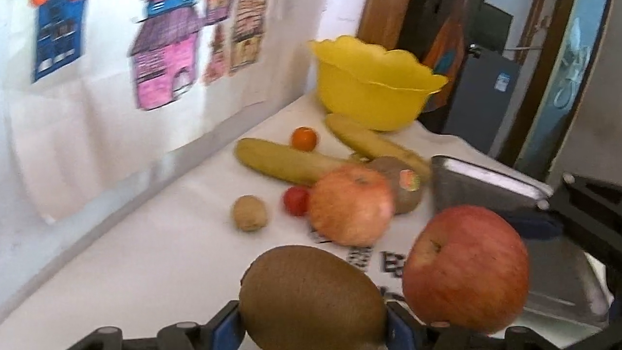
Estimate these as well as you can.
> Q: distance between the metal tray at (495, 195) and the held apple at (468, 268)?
Around 34.3 centimetres.
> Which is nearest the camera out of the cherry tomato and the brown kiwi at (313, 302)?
The closer one is the brown kiwi.
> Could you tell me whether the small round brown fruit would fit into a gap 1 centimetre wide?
no
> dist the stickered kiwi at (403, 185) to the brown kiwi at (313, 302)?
Best guess: 21.4 centimetres.
